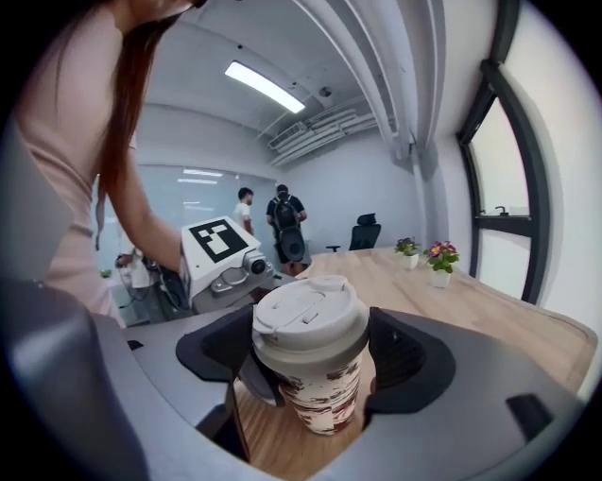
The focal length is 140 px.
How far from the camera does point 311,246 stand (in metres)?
3.52

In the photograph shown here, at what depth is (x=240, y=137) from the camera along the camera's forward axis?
2740 millimetres

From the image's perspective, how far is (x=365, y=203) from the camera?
8.471 ft

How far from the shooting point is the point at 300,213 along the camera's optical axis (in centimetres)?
221.9

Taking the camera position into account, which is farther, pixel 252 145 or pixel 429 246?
pixel 252 145

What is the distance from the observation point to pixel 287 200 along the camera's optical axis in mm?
2118

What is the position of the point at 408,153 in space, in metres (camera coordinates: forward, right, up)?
(1.659, 1.640, 1.343)

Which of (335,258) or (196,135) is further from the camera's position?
(196,135)

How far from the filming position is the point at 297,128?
2392 millimetres

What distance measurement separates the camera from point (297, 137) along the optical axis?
2639mm

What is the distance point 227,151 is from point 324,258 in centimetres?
304.8

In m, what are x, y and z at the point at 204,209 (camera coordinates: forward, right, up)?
(2.415, -1.834, 0.588)

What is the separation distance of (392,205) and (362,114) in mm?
1770

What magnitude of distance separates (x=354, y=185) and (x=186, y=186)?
3193mm

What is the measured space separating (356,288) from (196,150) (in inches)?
127.95

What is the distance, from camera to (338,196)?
290.9cm

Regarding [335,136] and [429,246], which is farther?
[335,136]
